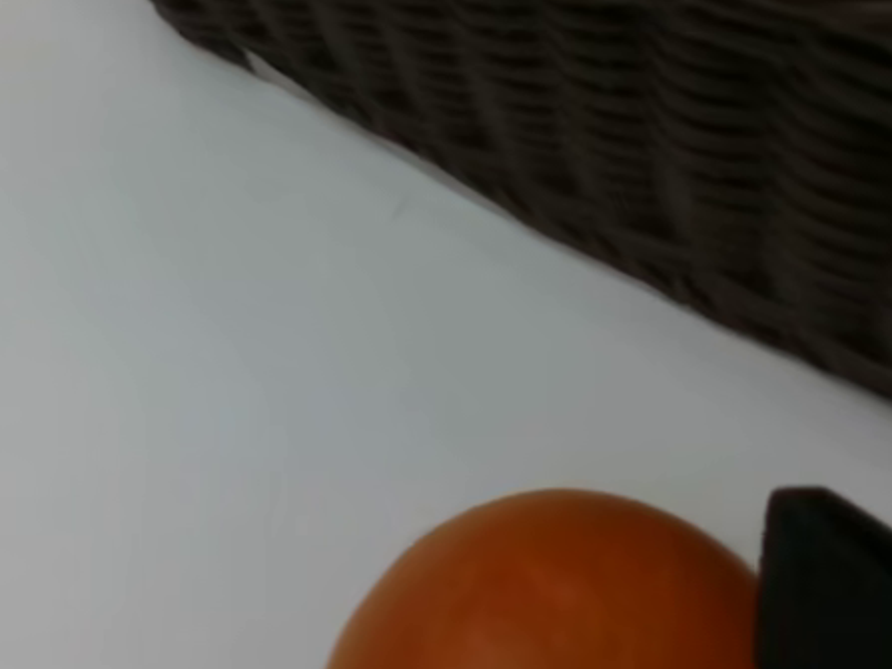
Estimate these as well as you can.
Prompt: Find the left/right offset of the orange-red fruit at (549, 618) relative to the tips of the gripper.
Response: Roughly 2.3 centimetres to the right.

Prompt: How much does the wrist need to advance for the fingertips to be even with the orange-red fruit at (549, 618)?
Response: The orange-red fruit at (549, 618) is 1.2 centimetres ahead.

